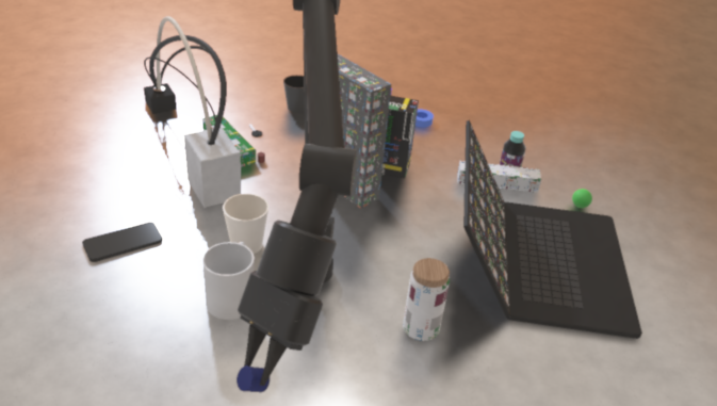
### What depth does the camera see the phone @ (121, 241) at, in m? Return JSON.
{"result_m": 1.4}

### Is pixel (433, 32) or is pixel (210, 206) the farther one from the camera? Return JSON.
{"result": "pixel (433, 32)"}

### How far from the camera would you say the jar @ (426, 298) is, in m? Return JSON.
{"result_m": 1.2}

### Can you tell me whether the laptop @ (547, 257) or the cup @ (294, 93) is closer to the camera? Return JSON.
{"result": "laptop"}

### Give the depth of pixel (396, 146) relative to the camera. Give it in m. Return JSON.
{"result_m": 1.6}

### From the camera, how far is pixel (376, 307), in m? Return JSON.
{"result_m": 1.3}

